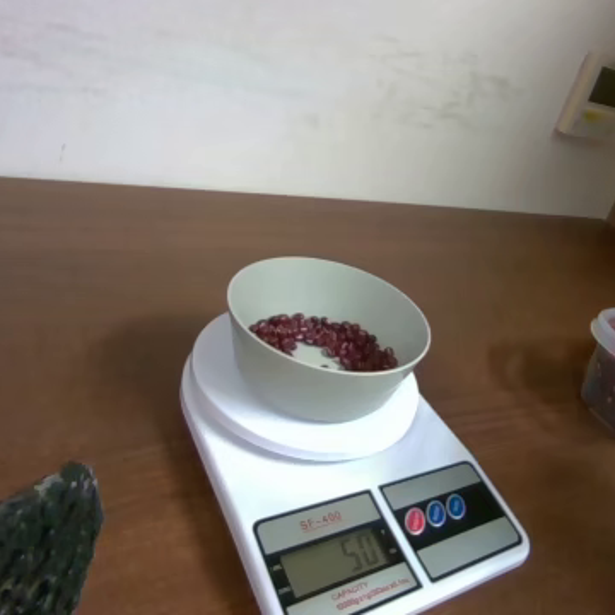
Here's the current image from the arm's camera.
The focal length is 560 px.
State whether the bowl located at (318, 385) appears left or right of the gripper. Reply in plain English.
To center on the bowl located at (318, 385), the arm must translate left.
sideways offset the scale located at (233, 448) vs gripper
Reply in plain English.
Compared with the fingertips, the scale located at (233, 448) sits off to the side by 2.8 inches to the left.
what's the forward distance to the bowl located at (318, 385) from the fingertips along the tool axis
Reply in plain English.
In the pointing direction, the distance still to close between the jaws and the bowl located at (318, 385) is 6.4 inches.
How far forward must the end effector still travel before its fingertips come level with the scale located at (233, 448)? Reply in plain English.
Depth-wise, along the approach, the scale located at (233, 448) lies in front of the fingers by 6.3 inches.
